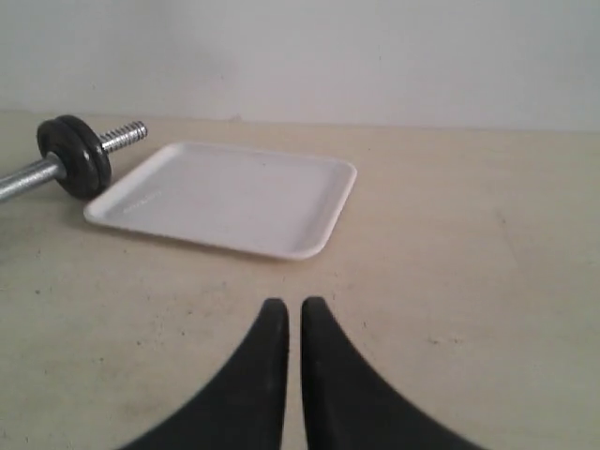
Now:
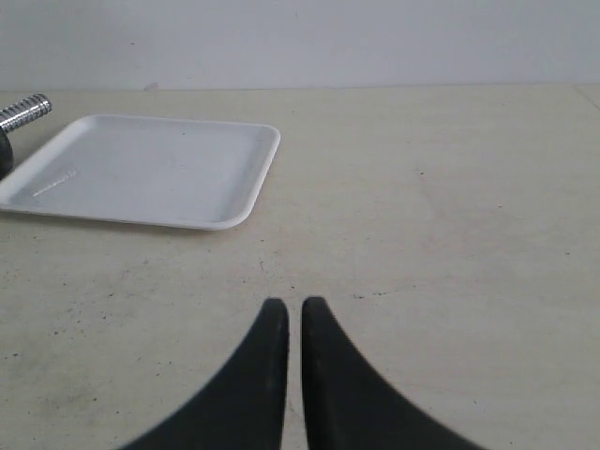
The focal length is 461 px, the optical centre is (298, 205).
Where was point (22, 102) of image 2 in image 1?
[123, 127]
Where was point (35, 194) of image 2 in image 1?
[126, 211]
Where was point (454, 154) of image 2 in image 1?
[537, 203]
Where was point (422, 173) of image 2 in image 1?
[502, 221]
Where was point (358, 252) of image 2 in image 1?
[433, 295]
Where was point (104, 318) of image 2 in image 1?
[183, 334]
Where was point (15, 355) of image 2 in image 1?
[101, 360]
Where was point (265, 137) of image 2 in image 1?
[341, 172]
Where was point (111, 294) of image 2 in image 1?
[190, 312]
